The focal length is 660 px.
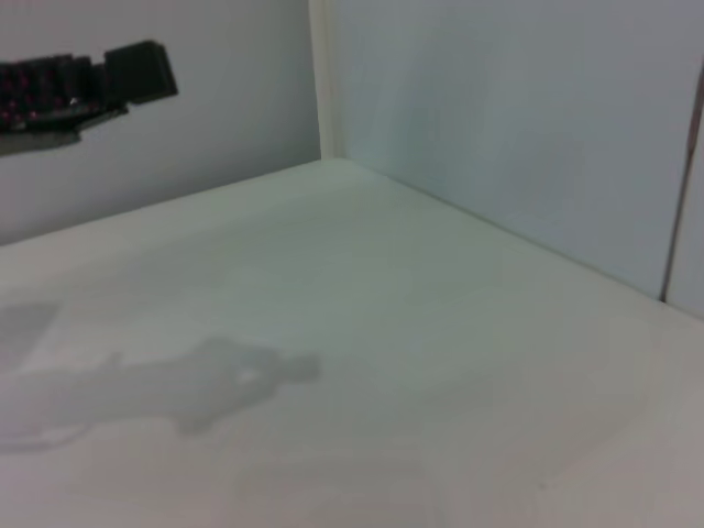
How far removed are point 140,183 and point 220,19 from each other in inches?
6.65

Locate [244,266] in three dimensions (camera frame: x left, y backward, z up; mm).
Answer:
(90, -523, -1)

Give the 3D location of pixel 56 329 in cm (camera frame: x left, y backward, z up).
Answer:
(21.3, -47.3, -4.5)

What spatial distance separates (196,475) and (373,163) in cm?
40.2

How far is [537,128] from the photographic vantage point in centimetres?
48.0

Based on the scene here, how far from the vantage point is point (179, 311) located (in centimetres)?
47.6

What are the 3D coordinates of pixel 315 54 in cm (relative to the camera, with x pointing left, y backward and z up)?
(4.4, -66.8, 21.2)

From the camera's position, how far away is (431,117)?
0.57 meters

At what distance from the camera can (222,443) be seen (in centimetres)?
35.3

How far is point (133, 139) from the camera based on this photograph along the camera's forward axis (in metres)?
0.61

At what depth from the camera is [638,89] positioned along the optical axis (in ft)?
1.33

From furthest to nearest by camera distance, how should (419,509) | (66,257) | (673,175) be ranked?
1. (66,257)
2. (673,175)
3. (419,509)

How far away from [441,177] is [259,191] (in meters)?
0.19

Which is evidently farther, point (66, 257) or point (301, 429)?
point (66, 257)

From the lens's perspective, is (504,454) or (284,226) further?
(284,226)

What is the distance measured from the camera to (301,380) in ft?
1.29

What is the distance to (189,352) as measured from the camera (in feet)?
1.41

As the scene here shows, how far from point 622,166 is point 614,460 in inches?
7.74

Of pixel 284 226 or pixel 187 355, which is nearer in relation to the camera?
pixel 187 355

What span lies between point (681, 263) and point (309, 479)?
27.2cm

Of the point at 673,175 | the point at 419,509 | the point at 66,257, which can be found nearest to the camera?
the point at 419,509

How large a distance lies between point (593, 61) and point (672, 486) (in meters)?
0.26

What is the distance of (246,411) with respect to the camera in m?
0.37
